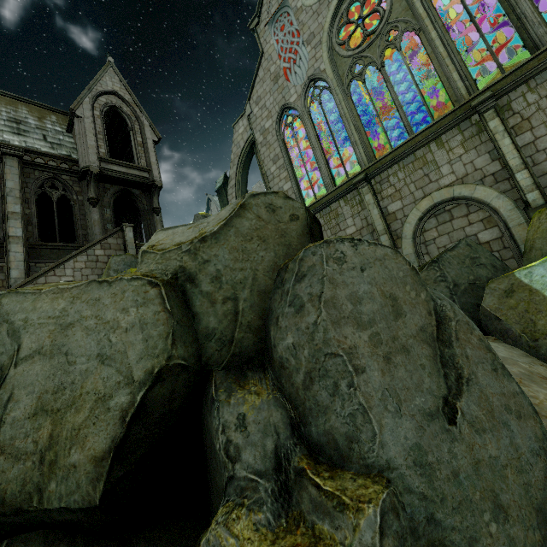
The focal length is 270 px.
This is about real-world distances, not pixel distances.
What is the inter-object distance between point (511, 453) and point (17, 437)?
3.91 meters

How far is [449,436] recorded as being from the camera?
6.91 ft

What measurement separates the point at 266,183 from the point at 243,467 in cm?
1814

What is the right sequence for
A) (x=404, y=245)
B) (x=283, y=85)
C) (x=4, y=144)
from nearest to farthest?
(x=404, y=245)
(x=4, y=144)
(x=283, y=85)

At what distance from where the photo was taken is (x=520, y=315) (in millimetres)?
5918

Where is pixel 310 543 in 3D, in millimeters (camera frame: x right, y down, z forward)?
(235, 1706, 1730)

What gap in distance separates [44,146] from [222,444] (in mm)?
20699

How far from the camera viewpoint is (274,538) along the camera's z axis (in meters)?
1.81

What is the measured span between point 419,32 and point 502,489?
52.4ft

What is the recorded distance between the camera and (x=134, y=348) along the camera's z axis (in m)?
2.36

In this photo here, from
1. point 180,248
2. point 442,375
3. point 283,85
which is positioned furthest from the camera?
point 283,85

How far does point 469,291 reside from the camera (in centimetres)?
779

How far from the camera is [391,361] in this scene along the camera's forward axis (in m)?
2.26

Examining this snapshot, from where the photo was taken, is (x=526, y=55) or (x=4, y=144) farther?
(x=526, y=55)

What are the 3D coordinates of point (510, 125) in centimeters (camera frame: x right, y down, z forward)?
(821, -513, 947)

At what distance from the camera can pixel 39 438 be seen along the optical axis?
2199mm

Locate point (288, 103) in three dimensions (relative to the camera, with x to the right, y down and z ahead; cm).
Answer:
(91, -1030, 1661)

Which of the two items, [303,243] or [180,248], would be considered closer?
[180,248]

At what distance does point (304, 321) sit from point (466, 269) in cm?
783

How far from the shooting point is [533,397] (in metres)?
4.12

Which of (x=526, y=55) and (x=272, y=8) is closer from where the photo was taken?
(x=272, y=8)

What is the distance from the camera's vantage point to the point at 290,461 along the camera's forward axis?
216 centimetres

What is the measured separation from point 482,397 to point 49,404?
3.60 m
